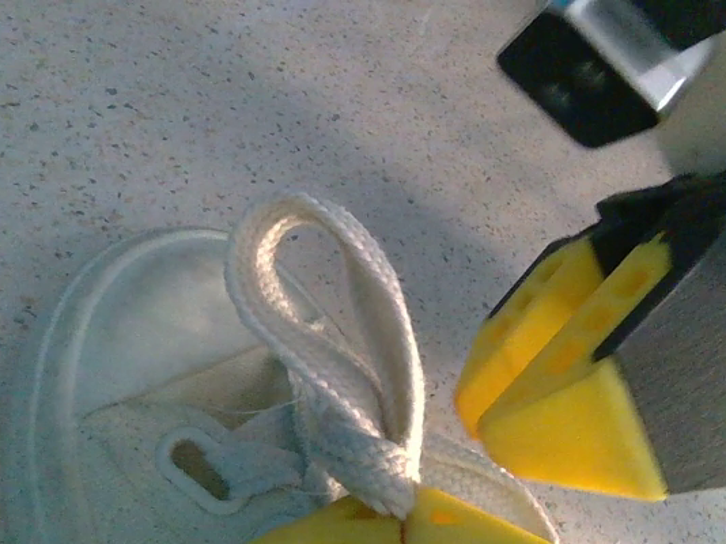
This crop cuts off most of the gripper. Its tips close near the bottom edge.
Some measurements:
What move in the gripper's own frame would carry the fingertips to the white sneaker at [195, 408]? Left by 48 mm, up by 0 mm and forward by 32 mm
